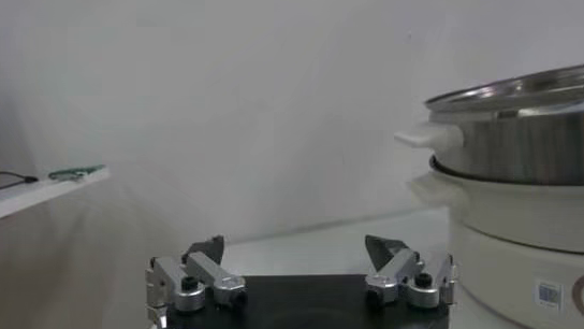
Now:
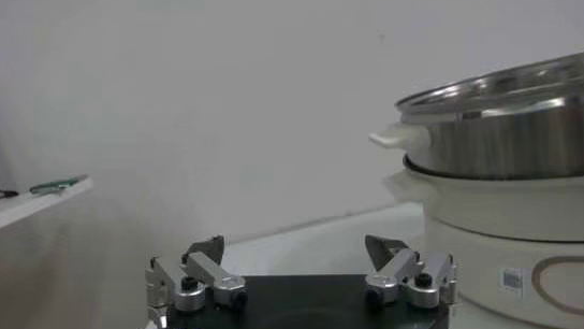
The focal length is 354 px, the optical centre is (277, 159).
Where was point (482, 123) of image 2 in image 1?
[519, 123]
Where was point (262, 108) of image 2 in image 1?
[282, 104]
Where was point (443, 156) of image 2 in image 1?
[476, 157]
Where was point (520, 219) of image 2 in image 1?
[559, 228]
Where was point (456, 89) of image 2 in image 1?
[491, 90]
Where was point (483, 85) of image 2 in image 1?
[520, 87]
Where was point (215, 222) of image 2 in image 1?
[229, 218]
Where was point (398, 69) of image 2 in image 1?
[425, 70]
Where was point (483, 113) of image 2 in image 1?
[520, 112]
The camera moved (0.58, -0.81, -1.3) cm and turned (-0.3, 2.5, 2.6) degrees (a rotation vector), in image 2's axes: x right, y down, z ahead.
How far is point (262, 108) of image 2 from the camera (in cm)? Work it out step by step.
Match in image 1: (282, 104)
Lens distortion: small
With the camera's turn undone = (282, 104) rotated by (0.3, -2.5, -2.6) degrees = (264, 102)
Parallax in y = 102 − 108 = -6 px, too small to triangulate
Estimated depth ≈ 69.0 cm
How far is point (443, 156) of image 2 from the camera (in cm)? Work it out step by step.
Match in image 1: (476, 157)
Lens distortion: small
With the camera's turn undone = (476, 157) rotated by (0.3, -2.5, -2.6) degrees = (456, 147)
Parallax in x = 456 − 443 = 13 px
Pixels from centre = 456 − 277 = 179 px
Depth = (focal length × move right − pixels from centre × move ahead) / parallax = (354 × 0.58 − 179 × (-1.3)) / 13 = (205.32 − (-232.7)) / 13 = 438.02 / 13 = 33.7 cm
